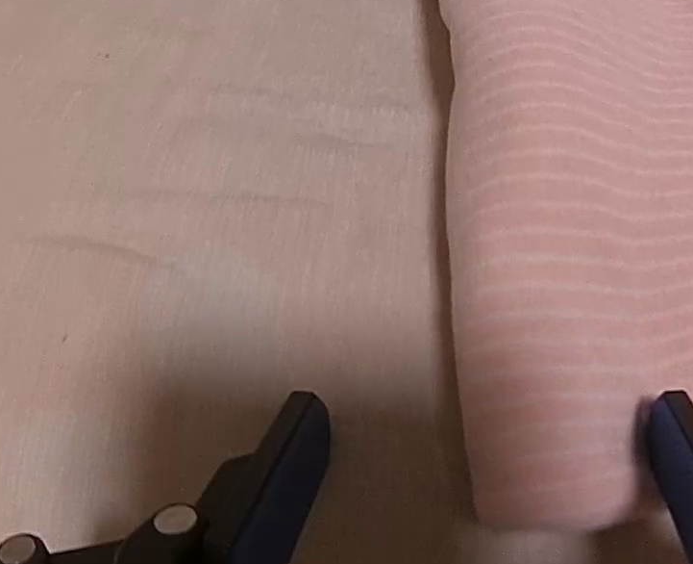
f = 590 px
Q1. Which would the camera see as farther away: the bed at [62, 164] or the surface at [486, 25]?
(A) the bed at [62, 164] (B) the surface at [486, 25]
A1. (A) the bed at [62, 164]

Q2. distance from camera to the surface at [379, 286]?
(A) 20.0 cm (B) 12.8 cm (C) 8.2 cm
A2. (B) 12.8 cm

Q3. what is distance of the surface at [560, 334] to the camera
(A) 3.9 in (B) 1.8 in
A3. (A) 3.9 in

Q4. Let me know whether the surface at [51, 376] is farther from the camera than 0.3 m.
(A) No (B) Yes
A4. (A) No

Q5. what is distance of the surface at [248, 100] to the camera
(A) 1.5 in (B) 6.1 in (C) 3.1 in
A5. (B) 6.1 in

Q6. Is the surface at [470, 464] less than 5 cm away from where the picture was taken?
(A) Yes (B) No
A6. (B) No

